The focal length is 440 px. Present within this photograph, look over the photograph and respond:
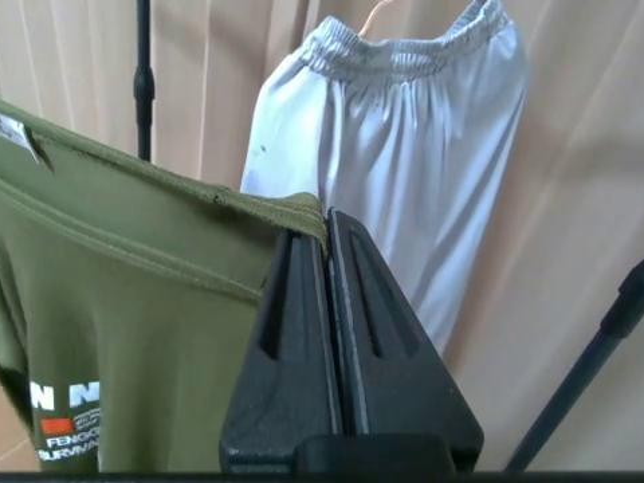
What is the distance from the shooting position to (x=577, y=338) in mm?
838

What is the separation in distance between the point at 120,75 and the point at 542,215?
0.90 meters

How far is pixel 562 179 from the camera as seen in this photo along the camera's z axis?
726 mm

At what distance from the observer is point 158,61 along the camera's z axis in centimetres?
90.4

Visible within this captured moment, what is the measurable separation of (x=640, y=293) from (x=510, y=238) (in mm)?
358

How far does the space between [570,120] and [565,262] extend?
24.6 centimetres

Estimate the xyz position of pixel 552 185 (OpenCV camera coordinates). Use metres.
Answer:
(0.374, -0.091, 0.736)

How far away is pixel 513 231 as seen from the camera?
0.80 metres

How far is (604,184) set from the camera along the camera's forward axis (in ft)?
2.32

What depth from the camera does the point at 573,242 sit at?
764 mm

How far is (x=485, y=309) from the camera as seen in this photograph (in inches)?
34.97

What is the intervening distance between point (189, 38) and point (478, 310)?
800 millimetres

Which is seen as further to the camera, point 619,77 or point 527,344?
point 527,344

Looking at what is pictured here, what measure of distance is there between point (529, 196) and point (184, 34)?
72.4 cm

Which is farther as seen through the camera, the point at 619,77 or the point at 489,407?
the point at 489,407

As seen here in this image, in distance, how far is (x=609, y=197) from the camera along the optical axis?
0.71m

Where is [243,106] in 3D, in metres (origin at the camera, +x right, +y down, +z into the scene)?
(-0.155, -0.267, 0.857)

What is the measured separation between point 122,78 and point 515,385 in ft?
3.55

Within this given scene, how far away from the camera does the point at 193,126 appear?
3.246ft

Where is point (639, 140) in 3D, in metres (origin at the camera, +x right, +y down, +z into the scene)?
(0.461, -0.148, 0.663)

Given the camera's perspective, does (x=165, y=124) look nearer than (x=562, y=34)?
No
